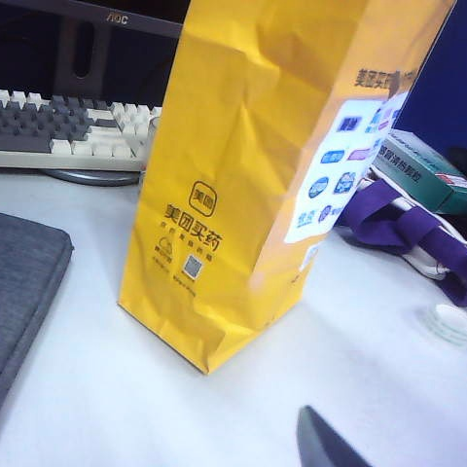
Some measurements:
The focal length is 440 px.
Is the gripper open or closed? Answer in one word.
Open
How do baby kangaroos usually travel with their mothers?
They ride in their mother's pouch.
Still short of the tape near x=449, y=322 after the jaws advance 20 cm straight ahead?
Yes
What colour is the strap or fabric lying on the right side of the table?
Purple and white
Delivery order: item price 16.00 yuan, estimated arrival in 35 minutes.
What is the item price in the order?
16.00 yuan
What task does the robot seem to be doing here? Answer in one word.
Grasping
